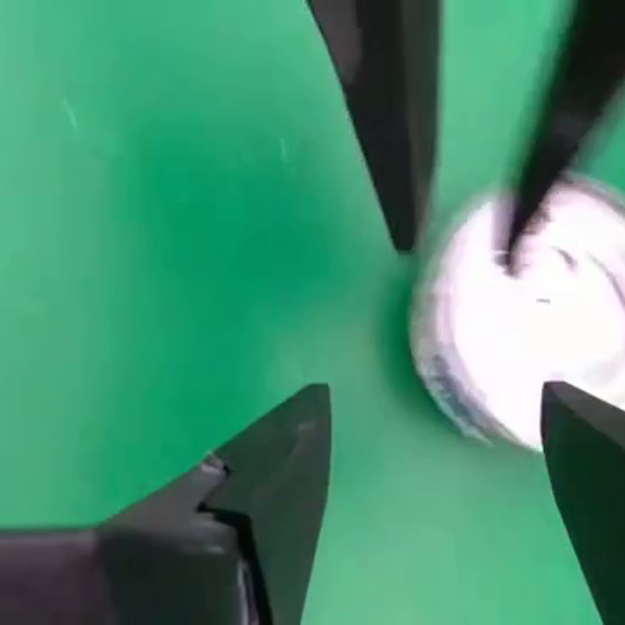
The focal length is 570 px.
Lateral offset direction of the tin at (x=558, y=330) relative to the TCP: left or right?

Right.

How far forward, along the gripper's axis, is the tin at (x=558, y=330) from the tips of the jaws in m?

0.057 meters.

